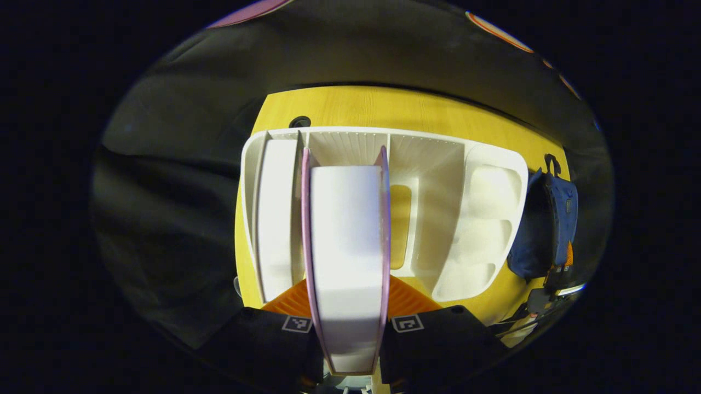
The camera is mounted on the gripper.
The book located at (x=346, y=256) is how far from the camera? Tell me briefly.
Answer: Maybe 7.9 cm.
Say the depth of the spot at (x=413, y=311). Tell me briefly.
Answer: I'd estimate 7.6 cm.
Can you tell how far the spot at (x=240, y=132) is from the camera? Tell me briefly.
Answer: Somewhere near 43.2 cm.
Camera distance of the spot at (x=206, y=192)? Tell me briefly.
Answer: Maybe 48.7 cm.
